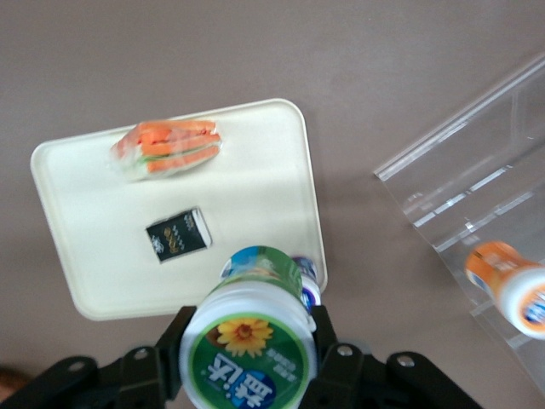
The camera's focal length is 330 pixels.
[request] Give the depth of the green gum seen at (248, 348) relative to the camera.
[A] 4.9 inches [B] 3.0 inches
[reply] A
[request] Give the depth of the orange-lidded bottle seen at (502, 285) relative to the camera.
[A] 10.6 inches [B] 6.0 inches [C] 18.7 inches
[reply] A
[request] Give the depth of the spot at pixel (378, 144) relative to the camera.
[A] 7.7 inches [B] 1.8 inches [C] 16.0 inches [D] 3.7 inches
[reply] C
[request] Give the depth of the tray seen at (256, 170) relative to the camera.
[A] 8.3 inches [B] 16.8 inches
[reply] B
